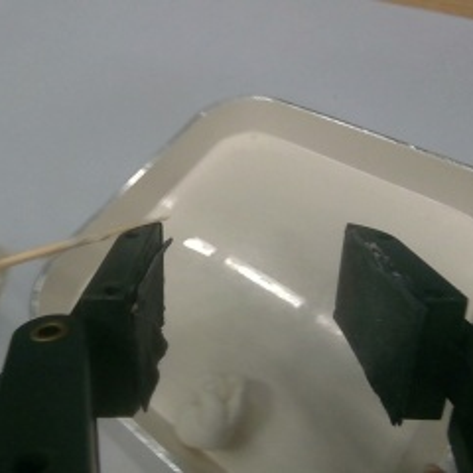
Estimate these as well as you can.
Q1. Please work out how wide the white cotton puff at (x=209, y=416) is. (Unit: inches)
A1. around 0.7 inches

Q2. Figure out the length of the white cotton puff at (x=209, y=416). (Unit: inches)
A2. around 1.0 inches

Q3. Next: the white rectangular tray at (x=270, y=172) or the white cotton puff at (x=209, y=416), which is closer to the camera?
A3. the white cotton puff

